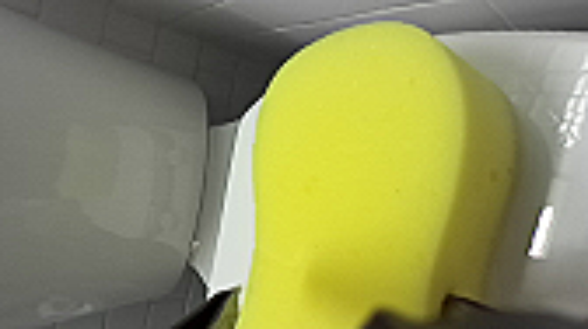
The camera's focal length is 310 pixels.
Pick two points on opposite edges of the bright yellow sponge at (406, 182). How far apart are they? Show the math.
Physical size ≈ 11.5 cm
Edges: (257, 169), (505, 192)
Size in pixels = √((505 − 257)² + (192 − 169)²) = 249 px
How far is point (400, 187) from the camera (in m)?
0.11
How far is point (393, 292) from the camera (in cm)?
10.9
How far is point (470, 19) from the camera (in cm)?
23.9
